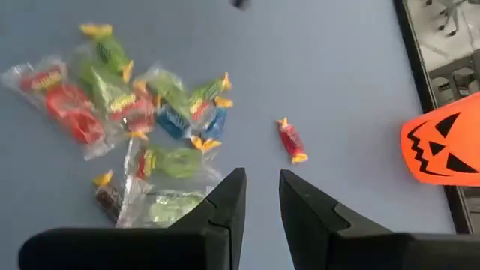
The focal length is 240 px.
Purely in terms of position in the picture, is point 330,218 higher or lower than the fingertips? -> lower
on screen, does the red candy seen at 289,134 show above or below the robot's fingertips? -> above
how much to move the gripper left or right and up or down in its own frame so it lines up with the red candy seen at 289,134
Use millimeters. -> right by 40 mm, down by 34 mm
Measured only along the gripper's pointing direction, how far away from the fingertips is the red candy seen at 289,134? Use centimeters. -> 15.0 cm
